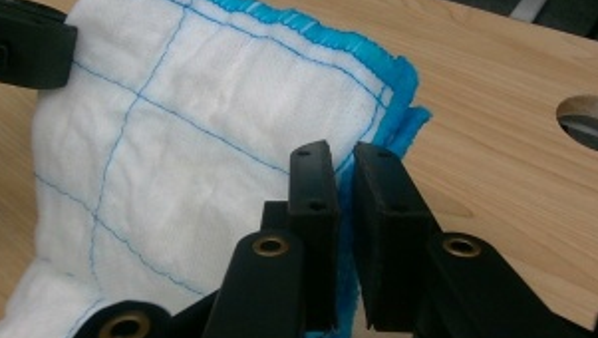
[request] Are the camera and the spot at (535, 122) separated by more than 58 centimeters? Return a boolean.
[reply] false
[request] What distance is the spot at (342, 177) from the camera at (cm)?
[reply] 9.7
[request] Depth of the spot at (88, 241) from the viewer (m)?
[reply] 0.146
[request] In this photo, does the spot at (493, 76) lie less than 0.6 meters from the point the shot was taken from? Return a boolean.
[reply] true
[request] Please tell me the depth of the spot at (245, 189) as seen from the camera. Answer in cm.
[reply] 10.1
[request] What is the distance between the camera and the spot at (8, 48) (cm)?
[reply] 13.3
